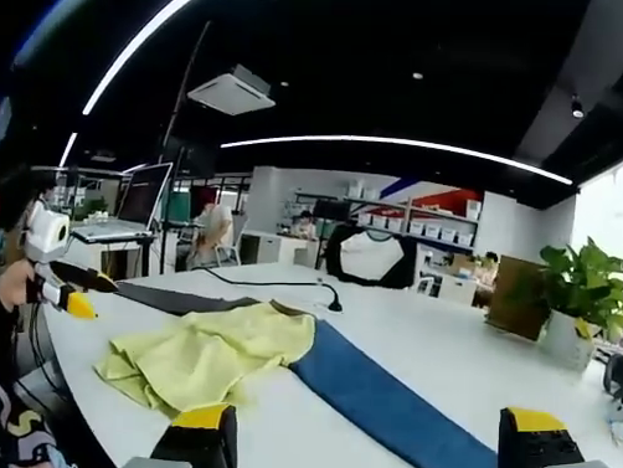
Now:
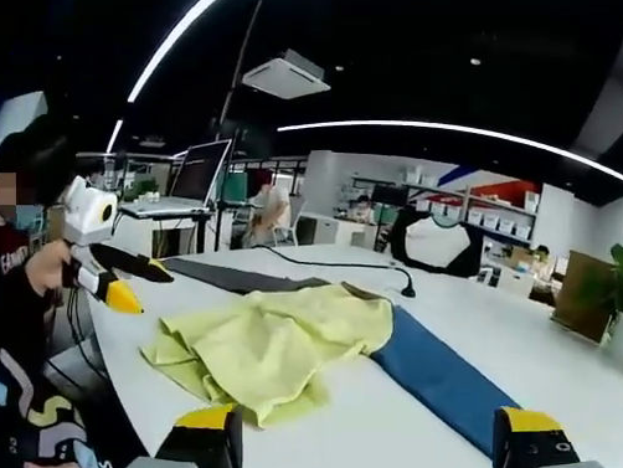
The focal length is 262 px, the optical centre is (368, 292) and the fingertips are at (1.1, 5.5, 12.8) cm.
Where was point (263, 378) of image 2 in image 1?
[192, 387]
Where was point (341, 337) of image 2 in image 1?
[262, 350]
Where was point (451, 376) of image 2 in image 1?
[367, 384]
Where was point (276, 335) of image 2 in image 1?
[204, 351]
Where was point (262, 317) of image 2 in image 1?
[195, 335]
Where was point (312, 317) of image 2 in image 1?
[241, 334]
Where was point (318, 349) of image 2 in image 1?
[242, 362]
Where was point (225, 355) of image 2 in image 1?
[162, 369]
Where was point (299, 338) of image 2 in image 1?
[225, 353]
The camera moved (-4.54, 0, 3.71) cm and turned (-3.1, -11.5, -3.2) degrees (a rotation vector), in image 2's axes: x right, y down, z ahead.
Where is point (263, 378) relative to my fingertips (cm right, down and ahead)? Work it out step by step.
In image 1: (192, 387)
Lens distortion: too large to triangulate
Estimated depth ~ 22.5 cm
Right of the camera ~ -10.0 cm
Down from the camera ~ 8.2 cm
From the fingertips = (right, down, depth) - fingertips = (-10.0, 8.2, 22.5) - (1.1, 5.5, 12.8) = (-11.1, 2.7, 9.7) cm
If I closed now, would that point be between the fingertips? no
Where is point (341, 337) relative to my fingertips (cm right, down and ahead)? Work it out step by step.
In image 1: (262, 350)
Lens distortion: too large to triangulate
Estimated depth ~ 34.1 cm
Right of the camera = (x - centre x) * depth / focal length = (341 - 368) * 34.1 / 262 = -3.5 cm
Down from the camera = (y - centre y) * depth / focal length = (337 - 292) * 34.1 / 262 = 5.9 cm
From the fingertips = (right, down, depth) - fingertips = (-3.5, 5.9, 34.1) - (1.1, 5.5, 12.8) = (-4.6, 0.4, 21.3) cm
If I closed now, would that point be between the fingertips? no
